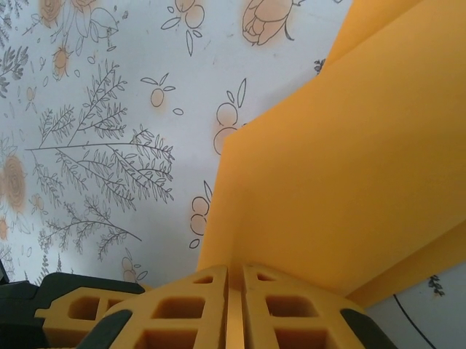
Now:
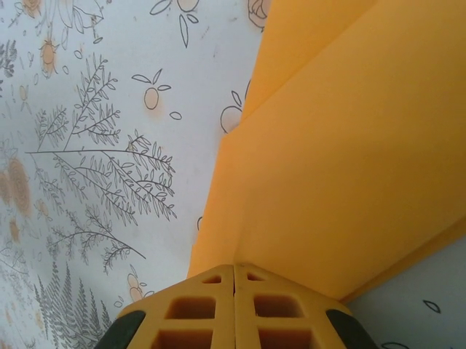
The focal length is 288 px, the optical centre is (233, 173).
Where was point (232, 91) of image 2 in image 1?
[227, 91]
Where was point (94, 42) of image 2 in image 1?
[107, 50]
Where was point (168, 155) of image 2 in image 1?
[169, 145]
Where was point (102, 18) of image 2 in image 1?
[117, 30]
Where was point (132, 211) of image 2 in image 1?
[132, 197]
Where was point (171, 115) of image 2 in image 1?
[174, 111]
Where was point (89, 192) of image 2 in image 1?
[90, 183]
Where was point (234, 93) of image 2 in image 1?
[228, 92]
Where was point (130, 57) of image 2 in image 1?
[140, 63]
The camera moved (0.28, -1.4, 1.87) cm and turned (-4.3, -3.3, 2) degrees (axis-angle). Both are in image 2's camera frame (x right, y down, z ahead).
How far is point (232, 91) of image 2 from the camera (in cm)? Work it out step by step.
Match in image 1: (227, 91)
Lens distortion: small
With the camera's turn undone = (227, 91) rotated by (4.3, 3.3, -2) degrees = (240, 67)
Parallax in y = 67 - 91 = -24 px
Pixels from centre = 67 - 173 = -106 px
Depth = (focal length × move down - pixels from centre × move ahead) / parallax = (288 × (-1.4) - (-106) × 1.87) / (-24) = (-403.2 - (-198.22)) / (-24) = -204.98 / (-24) = 8.5 cm
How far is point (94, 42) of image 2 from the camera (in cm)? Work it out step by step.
Match in image 1: (107, 50)
Lens distortion: small
With the camera's turn undone = (107, 50) rotated by (4.3, 3.3, -2) degrees = (118, 31)
Parallax in x = 118 - 94 = 24 px
Pixels from centre = 118 - 233 = -115 px
Depth = (focal length × move right - pixels from centre × move ahead) / parallax = (288 × 0.28 - (-115) × 1.87) / 24 = (80.64 - (-215.05)) / 24 = 295.69 / 24 = 12.3 cm
